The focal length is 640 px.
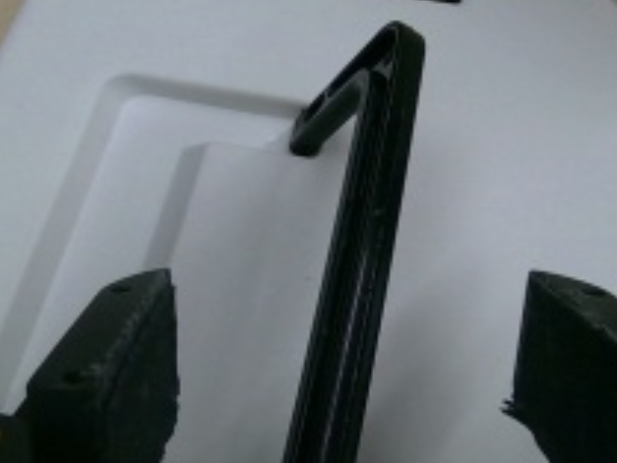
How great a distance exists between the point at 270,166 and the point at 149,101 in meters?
0.04

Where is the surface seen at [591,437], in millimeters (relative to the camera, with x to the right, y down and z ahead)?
(37, 27, 82)

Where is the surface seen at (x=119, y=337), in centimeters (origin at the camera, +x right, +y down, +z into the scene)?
(-2.3, 1.3, 7.8)

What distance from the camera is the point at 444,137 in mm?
173

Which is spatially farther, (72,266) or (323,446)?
(72,266)

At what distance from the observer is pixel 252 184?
0.16 meters

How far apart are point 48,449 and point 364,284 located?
53mm

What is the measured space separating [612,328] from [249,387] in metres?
0.08

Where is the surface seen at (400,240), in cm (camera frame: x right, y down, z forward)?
(2.3, 0.2, 16.0)

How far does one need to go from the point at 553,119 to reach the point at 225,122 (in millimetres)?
88

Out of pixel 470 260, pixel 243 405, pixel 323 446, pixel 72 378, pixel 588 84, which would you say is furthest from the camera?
pixel 588 84

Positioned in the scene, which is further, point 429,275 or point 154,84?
point 154,84

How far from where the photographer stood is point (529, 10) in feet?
0.63

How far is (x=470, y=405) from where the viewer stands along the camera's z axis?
14.3 cm

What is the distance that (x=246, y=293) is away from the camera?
0.489 ft

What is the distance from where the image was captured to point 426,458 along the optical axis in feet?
0.45

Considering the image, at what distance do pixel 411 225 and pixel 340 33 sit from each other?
62 mm

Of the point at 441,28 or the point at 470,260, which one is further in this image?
the point at 441,28

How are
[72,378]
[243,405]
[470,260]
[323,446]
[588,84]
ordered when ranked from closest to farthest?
[72,378]
[323,446]
[243,405]
[470,260]
[588,84]

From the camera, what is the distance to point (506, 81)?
182 millimetres

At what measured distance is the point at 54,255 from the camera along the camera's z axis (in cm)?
15.7

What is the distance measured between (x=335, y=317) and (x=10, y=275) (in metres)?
0.09

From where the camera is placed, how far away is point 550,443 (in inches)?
3.56
